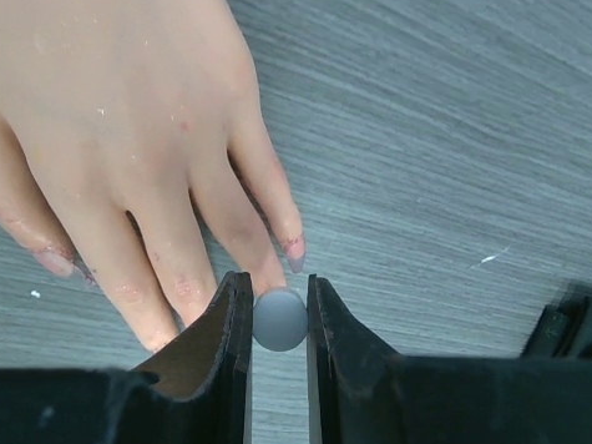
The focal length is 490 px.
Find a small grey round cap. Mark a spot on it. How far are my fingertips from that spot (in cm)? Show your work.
Where the fingertips would meet: pixel (280, 286), depth ≈ 14.9 cm
Small grey round cap: pixel (281, 311), depth ≈ 12.9 cm
Forward = object depth − fingertip depth = 12.9 − 14.9 = -2.0 cm
Right of the fingertips ≈ 0.1 cm
Down from the fingertips ≈ 0.4 cm
Total distance = √(forward² + right² + down²) = √((-2.0)² + 0.1² + 0.4²) = 2.0 cm
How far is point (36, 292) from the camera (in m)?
0.173
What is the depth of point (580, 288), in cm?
25.1
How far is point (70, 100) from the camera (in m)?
0.121
